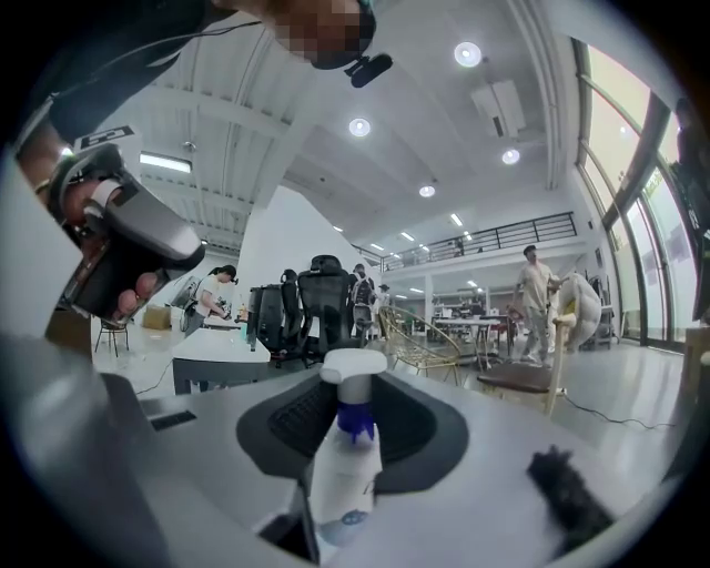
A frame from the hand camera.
depth of pixel column 324, row 332
Measure in m. Digits only.
=> 1.21
If you measured from the camera, how much farther would pixel column 417, row 189 be than pixel column 227, row 361? Measure in m. Digits only.
=> 5.20
How far into the scene is pixel column 435, row 176, counting from the camera? Measure in m. Digits only.
=> 5.01
From where the camera is, is pixel column 338, row 251 the more distant one compared to pixel column 284, row 298? (Y/N)
=> Y
What is the depth value of pixel column 352, row 142? Measure in m. Digits only.
=> 4.15
So how far is pixel column 338, row 251 from pixel column 227, row 361? Measure in m. Digits only.
=> 4.25
